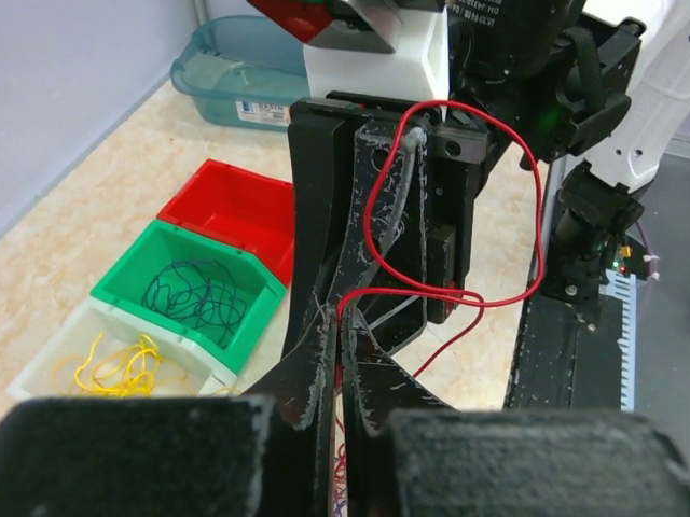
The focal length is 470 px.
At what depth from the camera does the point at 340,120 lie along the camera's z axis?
169mm

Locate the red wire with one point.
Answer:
[436, 205]

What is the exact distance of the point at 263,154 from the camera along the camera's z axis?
2.488 ft

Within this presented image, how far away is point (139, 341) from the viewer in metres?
0.512

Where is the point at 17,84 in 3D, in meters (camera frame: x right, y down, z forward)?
(-0.459, -0.244, 0.640)

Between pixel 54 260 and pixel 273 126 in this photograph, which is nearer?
pixel 54 260

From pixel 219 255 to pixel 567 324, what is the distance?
17.08 inches

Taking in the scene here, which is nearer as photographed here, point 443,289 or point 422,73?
point 422,73

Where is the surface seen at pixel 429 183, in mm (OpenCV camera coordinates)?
(32, -28, 175)

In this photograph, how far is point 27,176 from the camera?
0.693 metres

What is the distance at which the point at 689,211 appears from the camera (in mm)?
692

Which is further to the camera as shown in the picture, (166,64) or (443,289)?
(166,64)

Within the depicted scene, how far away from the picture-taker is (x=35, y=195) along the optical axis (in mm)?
698

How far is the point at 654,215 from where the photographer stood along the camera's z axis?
685mm

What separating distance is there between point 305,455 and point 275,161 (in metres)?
0.732

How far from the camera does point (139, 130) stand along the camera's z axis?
2.590 ft

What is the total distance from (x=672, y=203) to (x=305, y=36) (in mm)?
740

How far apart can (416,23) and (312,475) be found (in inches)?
5.71
